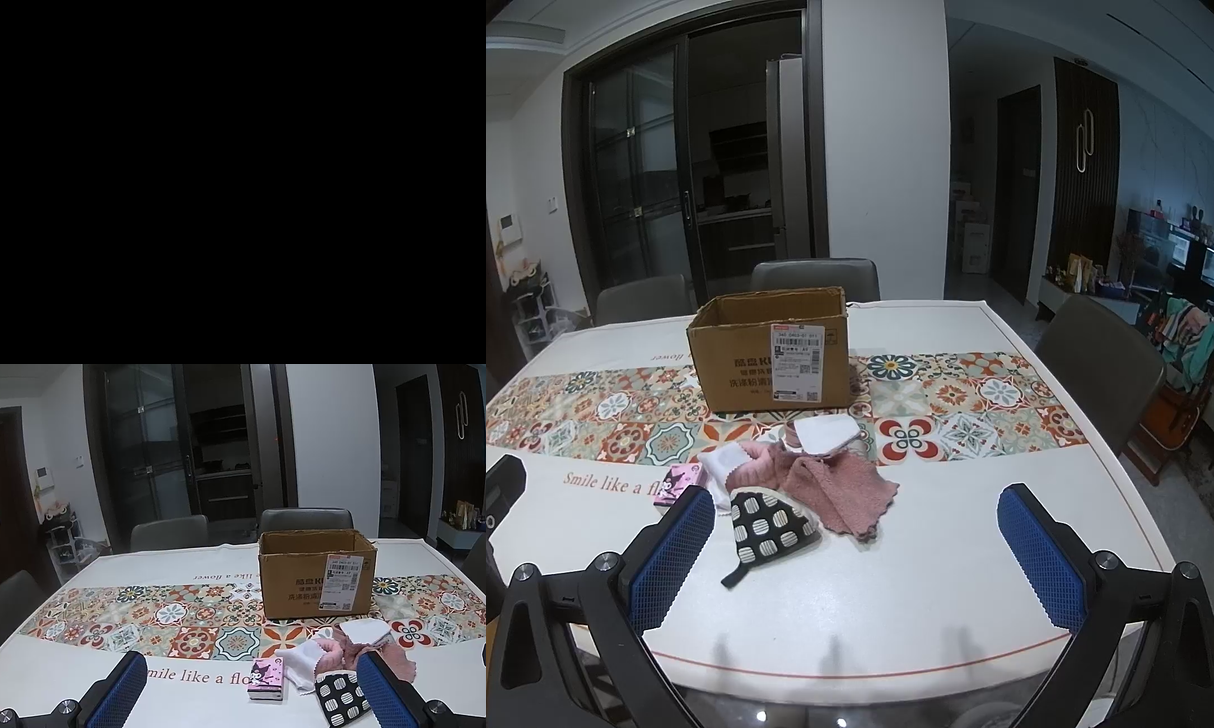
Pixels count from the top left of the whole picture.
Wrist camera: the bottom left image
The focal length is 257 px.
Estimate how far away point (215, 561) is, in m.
0.857
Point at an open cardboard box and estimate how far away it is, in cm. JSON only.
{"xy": [314, 572], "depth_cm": 48.2}
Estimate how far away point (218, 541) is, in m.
3.069
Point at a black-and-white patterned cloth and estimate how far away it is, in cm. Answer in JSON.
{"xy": [340, 700], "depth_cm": 32.0}
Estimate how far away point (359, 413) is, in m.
1.287
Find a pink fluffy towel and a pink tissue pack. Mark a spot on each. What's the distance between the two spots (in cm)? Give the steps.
Pink fluffy towel: pixel (400, 658), depth ≈ 37.0 cm
Pink tissue pack: pixel (266, 678), depth ≈ 37.9 cm
Gap across the image ≈ 23.3 cm
Depth gap = 37.9 − 37.0 = 0.9 cm
Distance = √(gap across the image² + depth gap²) = √(23.3² + 0.9²) = 23.3 cm
